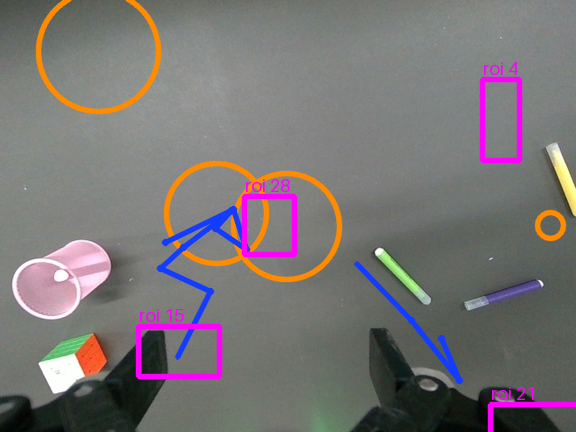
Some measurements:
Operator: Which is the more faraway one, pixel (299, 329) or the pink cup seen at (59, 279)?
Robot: pixel (299, 329)
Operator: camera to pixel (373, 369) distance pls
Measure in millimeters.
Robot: 144
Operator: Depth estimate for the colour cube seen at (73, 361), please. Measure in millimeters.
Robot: 538
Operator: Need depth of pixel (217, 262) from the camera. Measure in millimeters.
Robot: 570
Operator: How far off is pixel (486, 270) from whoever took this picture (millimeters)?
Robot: 582
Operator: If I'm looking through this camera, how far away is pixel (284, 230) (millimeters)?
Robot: 559
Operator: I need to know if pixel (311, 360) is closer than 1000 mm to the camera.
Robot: Yes
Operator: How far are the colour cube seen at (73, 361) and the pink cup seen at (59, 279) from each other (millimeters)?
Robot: 133
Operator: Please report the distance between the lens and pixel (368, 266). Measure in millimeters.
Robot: 577
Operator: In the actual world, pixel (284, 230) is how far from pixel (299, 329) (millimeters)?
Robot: 180
